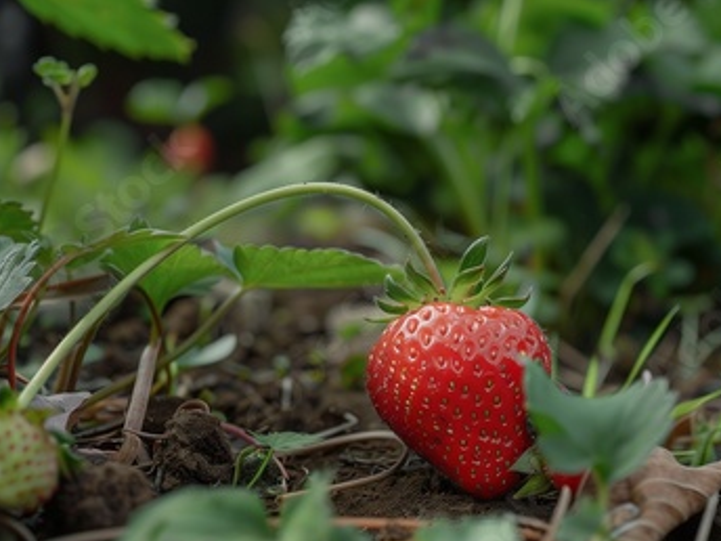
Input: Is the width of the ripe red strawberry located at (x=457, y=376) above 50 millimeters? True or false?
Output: False.
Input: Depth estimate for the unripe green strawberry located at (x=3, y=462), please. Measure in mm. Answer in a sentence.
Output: It's 288 millimeters away.
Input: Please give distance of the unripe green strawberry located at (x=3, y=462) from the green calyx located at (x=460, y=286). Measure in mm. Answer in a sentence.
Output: I'd say 97 millimeters.
